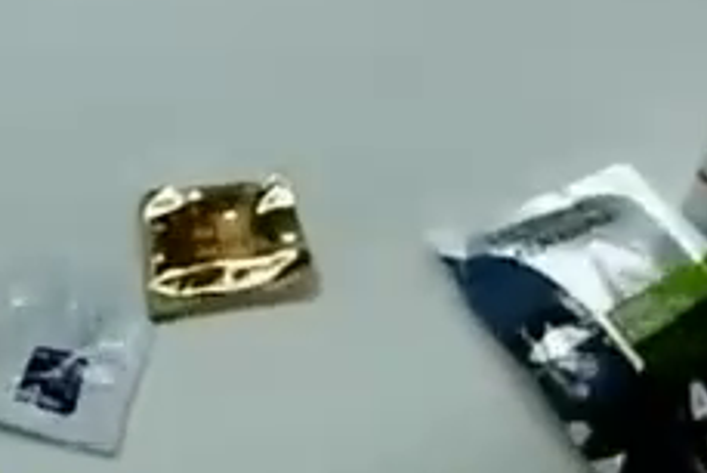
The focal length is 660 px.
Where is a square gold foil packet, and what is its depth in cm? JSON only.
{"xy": [226, 242], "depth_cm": 25.2}
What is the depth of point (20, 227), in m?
0.246
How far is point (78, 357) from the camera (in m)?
0.206
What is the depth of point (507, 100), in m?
0.345
